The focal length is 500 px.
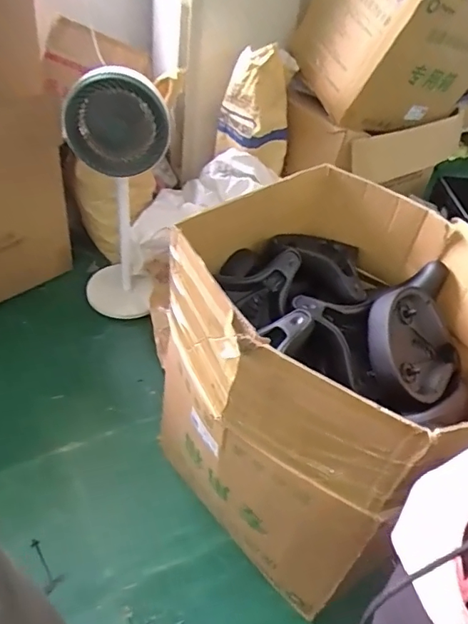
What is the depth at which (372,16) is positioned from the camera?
1601mm

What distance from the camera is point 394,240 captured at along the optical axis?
114.9cm

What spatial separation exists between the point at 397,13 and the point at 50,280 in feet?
4.658

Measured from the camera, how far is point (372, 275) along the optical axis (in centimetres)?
128.8

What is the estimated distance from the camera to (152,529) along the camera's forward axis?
1257 millimetres

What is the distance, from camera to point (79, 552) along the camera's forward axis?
120.9 centimetres

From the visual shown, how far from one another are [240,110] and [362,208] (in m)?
0.843

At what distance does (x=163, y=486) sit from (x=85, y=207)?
0.967 m

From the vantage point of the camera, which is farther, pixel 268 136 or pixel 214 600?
pixel 268 136

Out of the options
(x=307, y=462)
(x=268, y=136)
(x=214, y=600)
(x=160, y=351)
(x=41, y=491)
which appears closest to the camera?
(x=307, y=462)

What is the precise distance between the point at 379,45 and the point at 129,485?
1570 millimetres

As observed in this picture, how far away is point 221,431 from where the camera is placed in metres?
0.936

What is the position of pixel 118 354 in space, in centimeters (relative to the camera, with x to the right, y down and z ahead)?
(-37.9, 14.0, 163.8)

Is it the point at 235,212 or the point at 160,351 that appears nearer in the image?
the point at 235,212

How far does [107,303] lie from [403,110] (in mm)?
1361

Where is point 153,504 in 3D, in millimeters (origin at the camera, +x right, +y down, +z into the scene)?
(-212, 502, 1299)

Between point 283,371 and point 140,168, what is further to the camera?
point 140,168

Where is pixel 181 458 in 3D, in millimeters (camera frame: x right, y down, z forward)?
(-140, 392, 1329)

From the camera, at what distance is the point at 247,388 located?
31.48 inches

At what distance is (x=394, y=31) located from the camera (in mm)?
1605

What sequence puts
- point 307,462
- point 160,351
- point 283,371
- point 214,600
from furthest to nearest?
point 160,351 > point 214,600 > point 307,462 > point 283,371

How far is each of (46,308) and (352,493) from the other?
1240 mm

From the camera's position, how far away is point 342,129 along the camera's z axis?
1.805 m
